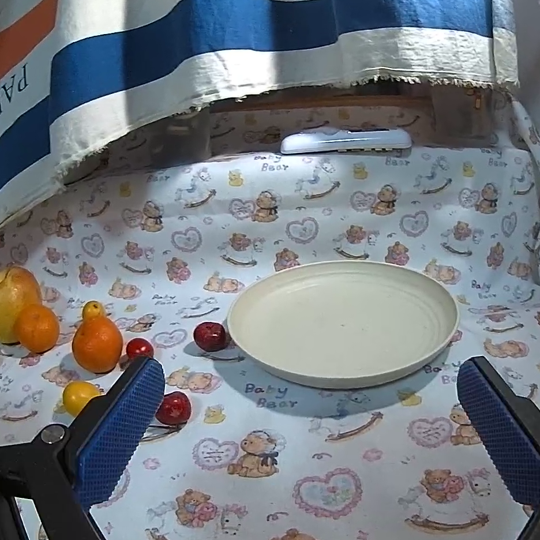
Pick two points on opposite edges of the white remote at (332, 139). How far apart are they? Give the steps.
True span ≈ 13.8 cm
Edge pixels: (281, 142), (410, 136)
Apparent span = √((410 - 281)² + (142 - 136)²) = 129 px
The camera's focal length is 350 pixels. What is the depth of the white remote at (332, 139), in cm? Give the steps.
Distance = focal length × true span / apparent span = 350 × 13.8 / 129 = 37.4 cm
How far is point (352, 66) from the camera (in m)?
0.310
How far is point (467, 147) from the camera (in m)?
0.376
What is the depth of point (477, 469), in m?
0.156
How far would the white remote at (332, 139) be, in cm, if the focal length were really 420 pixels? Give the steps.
Distance = focal length × true span / apparent span = 420 × 13.8 / 129 = 44.9 cm
